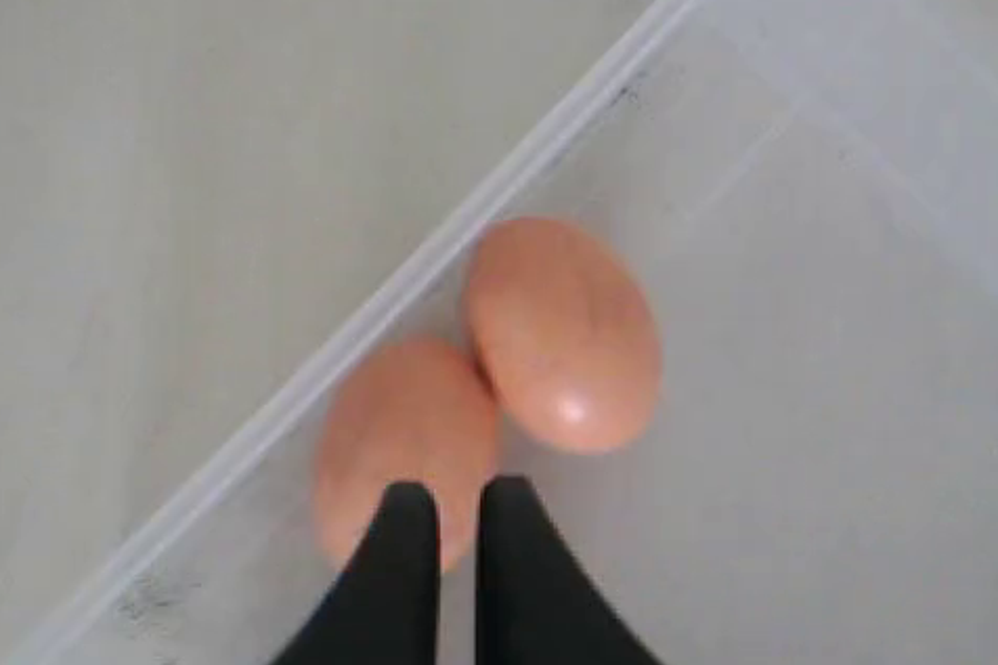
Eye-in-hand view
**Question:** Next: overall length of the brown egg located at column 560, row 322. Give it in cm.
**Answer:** 5.9 centimeters

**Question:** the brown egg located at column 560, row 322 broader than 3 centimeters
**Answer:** yes

